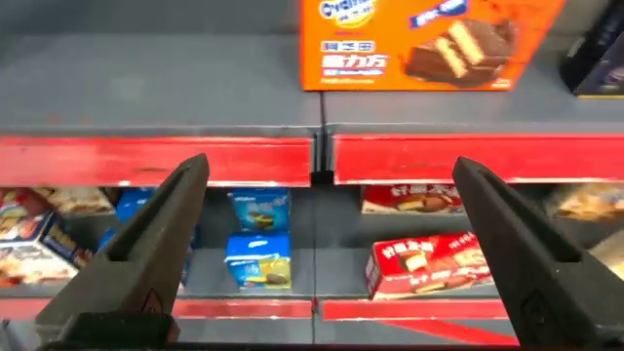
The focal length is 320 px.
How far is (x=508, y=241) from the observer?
0.090m

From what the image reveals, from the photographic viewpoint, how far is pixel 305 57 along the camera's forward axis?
0.246m

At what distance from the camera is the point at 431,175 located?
260 mm

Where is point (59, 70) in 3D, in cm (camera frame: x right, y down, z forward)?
(-23.4, -9.7, 29.5)

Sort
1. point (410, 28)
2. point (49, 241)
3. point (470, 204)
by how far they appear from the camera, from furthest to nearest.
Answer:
point (49, 241) > point (410, 28) > point (470, 204)

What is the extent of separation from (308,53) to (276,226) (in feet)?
1.431

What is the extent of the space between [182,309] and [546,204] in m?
0.754

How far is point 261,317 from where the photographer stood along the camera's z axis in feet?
1.922

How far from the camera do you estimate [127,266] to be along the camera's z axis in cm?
7.3

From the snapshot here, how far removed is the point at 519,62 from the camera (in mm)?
250

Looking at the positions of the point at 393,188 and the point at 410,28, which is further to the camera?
the point at 393,188

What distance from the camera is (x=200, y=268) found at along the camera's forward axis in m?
0.590

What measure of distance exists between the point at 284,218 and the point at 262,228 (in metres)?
0.053

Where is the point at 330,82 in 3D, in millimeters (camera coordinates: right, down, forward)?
(16, -76, 264)

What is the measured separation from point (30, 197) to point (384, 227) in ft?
2.217

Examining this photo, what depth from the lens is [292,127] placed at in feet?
0.813

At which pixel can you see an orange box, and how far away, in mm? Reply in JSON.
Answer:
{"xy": [428, 44], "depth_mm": 240}

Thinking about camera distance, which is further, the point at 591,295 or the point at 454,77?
the point at 454,77
